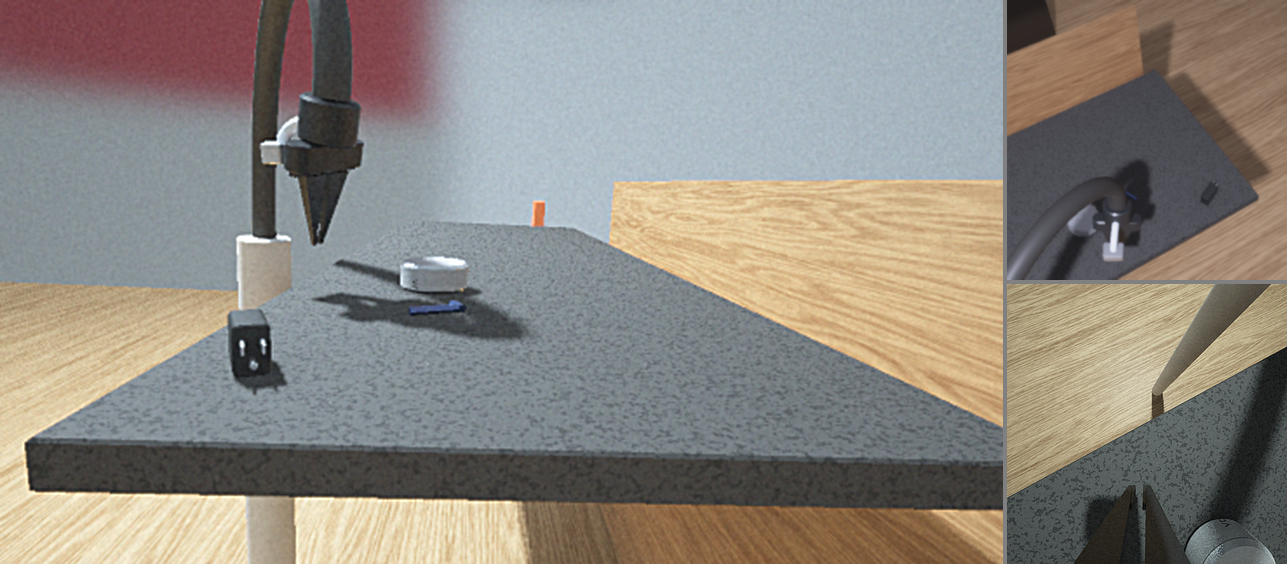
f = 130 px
[request] Find the distance between the spot at pixel (1012,354) and the camera. Report lengths in millimeters. Digits only.
[reply] 968
[request] Checking: how far is the spot at pixel (1057,294) from my camera right now? Report lengths in millimeters. Digits only.
[reply] 1010
[request] How far does the camera sit from the spot at pixel (1044,454)? Report lengths in millimeters. Digits only.
[reply] 989
[request] what depth is the spot at pixel (1050,318) at
Report lengths in millimeters. Digits only.
[reply] 1003
[request] Work out how far the spot at pixel (1070,421) is from the camera's viewpoint. Report lengths in millimeters. Digits only.
[reply] 1014
[request] What depth does the camera see the spot at pixel (1109,385) at? Report lengths in millimeters. Digits only.
[reply] 1053
[request] how far the spot at pixel (1070,421) from the spot at pixel (1012,354)
Report lengths in millimeters. Digits only.
[reply] 628
[request] Q: distance between the spot at pixel (1050,318) and the spot at pixel (1049,466)? Report lengths in millimeters. Digits only.
[reply] 1115
